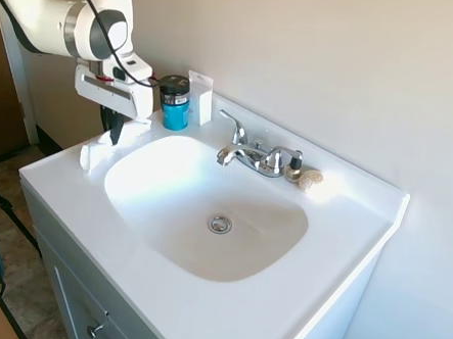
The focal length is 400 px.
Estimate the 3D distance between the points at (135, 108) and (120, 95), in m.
0.046
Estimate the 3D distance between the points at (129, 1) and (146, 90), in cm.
16.7
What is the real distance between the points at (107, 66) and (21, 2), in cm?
18.5
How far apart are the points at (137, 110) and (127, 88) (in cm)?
4.7
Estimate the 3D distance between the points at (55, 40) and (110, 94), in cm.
17.8
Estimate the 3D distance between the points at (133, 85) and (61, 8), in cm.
18.3
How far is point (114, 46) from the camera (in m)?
0.691
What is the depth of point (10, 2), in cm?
61.7
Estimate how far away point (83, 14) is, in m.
0.651
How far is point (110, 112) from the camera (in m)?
0.853
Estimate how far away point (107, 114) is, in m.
0.863
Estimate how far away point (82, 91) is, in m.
0.875
